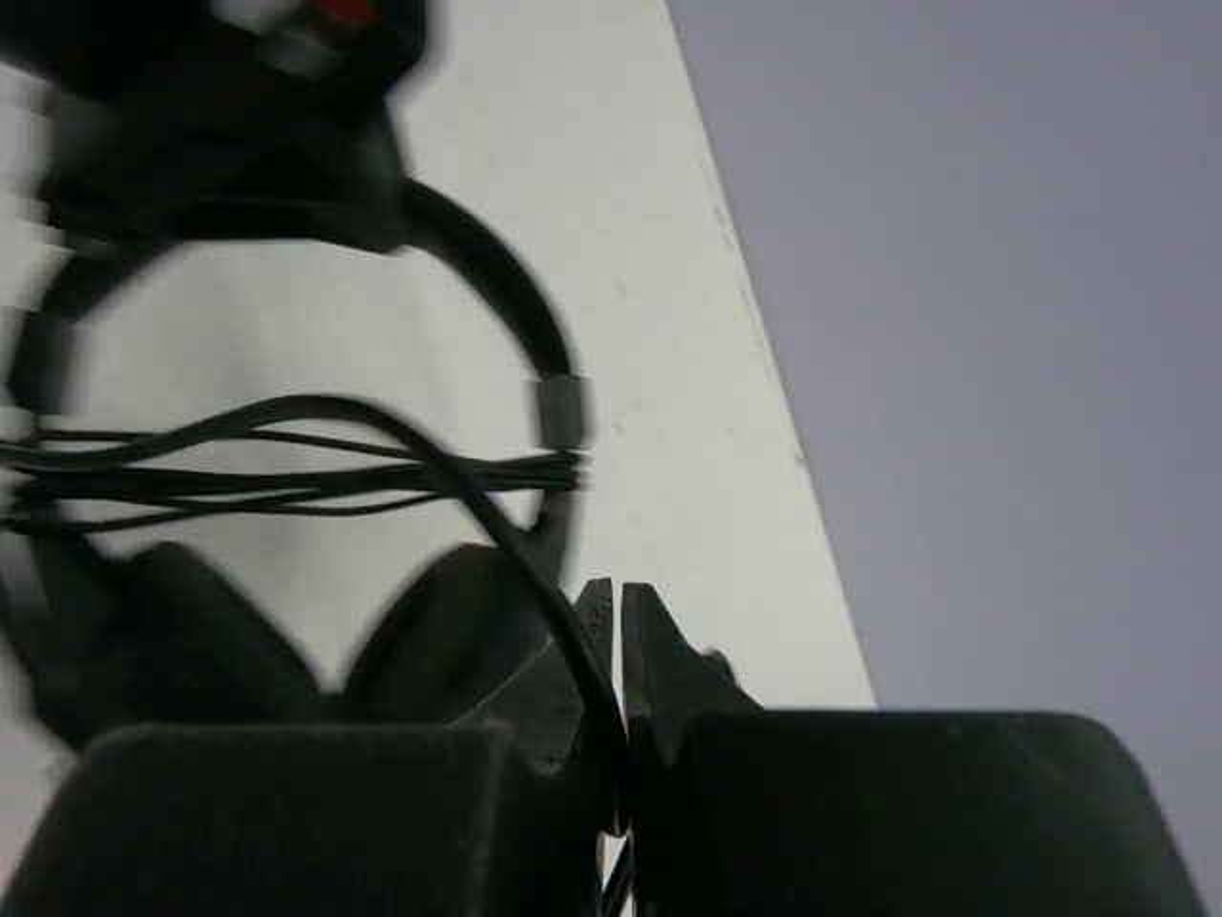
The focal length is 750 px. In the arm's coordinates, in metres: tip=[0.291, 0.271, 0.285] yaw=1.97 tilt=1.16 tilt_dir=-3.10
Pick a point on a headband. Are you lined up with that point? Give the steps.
Headband: at (506, 276)
Spot straight below the gripper: (240, 601)
Offset right in the image ≈ 0.017 m
Offset up in the image ≈ 0.096 m
Image right, in the arm's axes = (cos(yaw), sin(yaw)) = (cos(1.97), sin(1.97)) = (-0.389, 0.921)
Image up, in the arm's axes = (-sin(yaw), cos(yaw)) = (-0.921, -0.389)
Move = offset right * image right + offset up * image up = 0.017 * (-0.389, 0.921) + 0.096 * (-0.921, -0.389) = (-0.095, -0.022) m
Target = tip + move = (0.291, 0.271) + (-0.095, -0.022) = (0.196, 0.249) m
Length of the move = sqrt((-0.095)^2 + (-0.022)^2) = 0.098 m
Lined up (within 0.02 m)? 0.098 >= 0.02, so no
